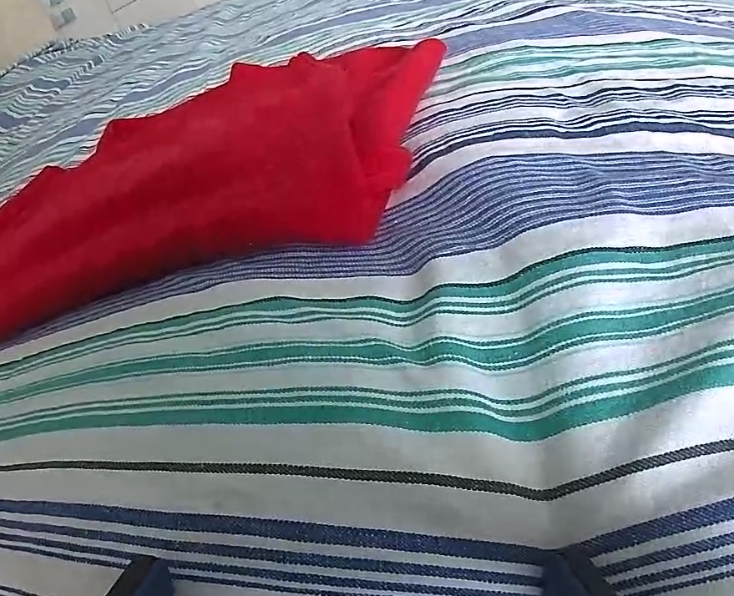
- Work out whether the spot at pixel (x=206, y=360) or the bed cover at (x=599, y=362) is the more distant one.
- the spot at pixel (x=206, y=360)
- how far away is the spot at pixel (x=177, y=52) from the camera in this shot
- about 78.2 centimeters
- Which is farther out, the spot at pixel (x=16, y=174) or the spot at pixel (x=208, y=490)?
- the spot at pixel (x=16, y=174)
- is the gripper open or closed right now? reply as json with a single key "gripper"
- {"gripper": "open"}
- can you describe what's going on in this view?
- a piece of fabric in bright red is lying loosely bunched up on a striped cover with some wrinkles in it. the tips of the gripper are just visible at the bottom edge, spread apart with nothing between them.
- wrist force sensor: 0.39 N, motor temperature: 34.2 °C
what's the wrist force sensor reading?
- the wrist force sensor reads 0.39 N.
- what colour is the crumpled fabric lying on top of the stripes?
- bright red
